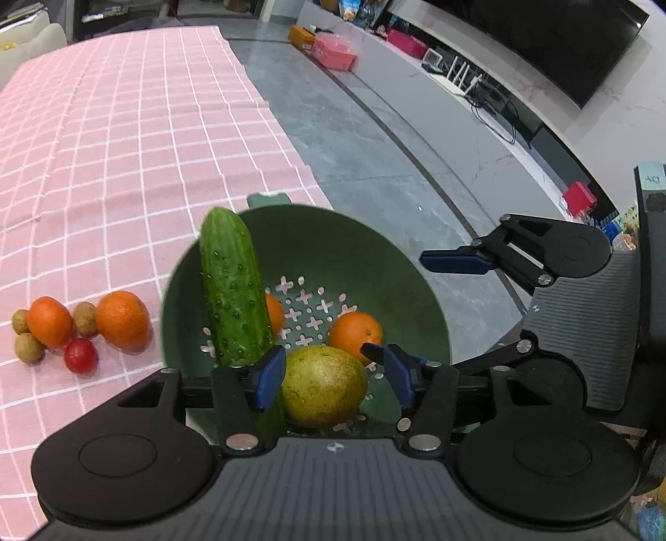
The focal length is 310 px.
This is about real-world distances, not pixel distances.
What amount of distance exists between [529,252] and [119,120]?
50.4cm

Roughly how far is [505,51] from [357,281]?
1613 millimetres

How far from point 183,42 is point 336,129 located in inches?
31.87

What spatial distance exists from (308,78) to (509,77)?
108.3 centimetres

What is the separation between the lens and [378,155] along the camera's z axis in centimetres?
121.6

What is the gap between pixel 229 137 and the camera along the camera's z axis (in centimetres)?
37.0

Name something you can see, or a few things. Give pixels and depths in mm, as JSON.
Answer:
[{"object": "yellow-green pear", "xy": [325, 384], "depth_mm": 189}, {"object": "green colander", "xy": [386, 266], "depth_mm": 256}, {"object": "red tomato", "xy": [80, 355], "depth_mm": 165}, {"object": "cucumber", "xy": [231, 286], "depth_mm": 169}]

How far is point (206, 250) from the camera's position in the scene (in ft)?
0.560

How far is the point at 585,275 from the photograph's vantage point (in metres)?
0.111

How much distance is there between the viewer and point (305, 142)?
110.9cm

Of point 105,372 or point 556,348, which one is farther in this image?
point 105,372

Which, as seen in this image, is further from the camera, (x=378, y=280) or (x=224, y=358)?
(x=378, y=280)

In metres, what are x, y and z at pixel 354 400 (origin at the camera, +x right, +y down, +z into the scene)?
(0.013, 0.083, 0.196)

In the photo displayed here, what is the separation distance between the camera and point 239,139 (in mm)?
374

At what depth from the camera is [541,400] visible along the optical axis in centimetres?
6.9

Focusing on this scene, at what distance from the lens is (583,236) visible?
12.5 cm

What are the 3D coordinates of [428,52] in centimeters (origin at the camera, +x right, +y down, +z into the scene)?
(55.4, -132.9, 142.1)

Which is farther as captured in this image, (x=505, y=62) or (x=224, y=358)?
(x=505, y=62)
